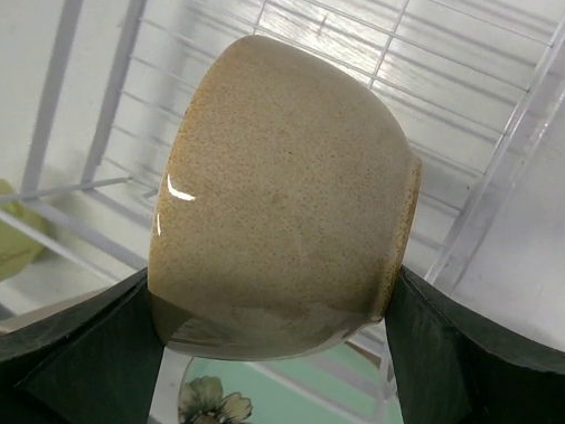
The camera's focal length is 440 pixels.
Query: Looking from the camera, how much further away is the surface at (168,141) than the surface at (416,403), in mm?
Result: 259 mm
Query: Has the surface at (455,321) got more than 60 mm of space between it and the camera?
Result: yes
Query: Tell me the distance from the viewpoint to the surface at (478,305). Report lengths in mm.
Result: 319 mm
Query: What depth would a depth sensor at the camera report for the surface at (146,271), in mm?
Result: 134 mm
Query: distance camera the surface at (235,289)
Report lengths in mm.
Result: 112 mm
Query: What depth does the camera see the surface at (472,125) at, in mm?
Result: 299 mm
